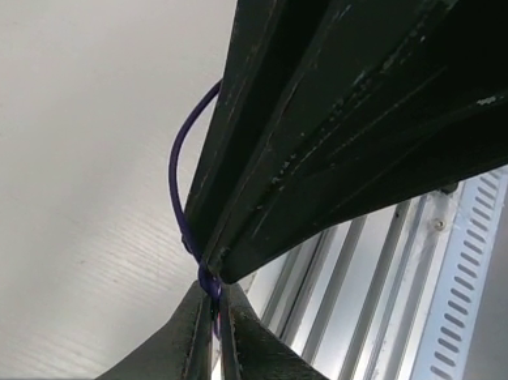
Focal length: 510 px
How far is the small knot @ (210, 284) displaced sideways from the gripper fingers?
Answer: 0.1 centimeters to the left
